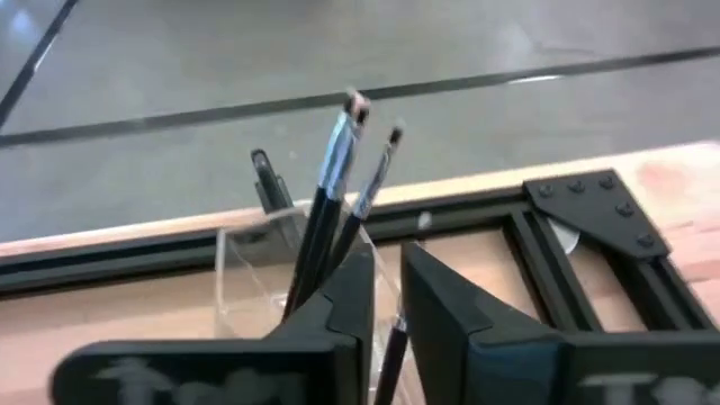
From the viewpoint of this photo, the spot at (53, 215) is 1.25m away.
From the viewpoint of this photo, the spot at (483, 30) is 1.82m away.
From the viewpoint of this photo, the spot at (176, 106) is 1.55m away.
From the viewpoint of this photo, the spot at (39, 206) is 1.28m away.
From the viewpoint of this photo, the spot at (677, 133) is 1.40m away.
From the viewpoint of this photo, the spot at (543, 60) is 1.68m away.
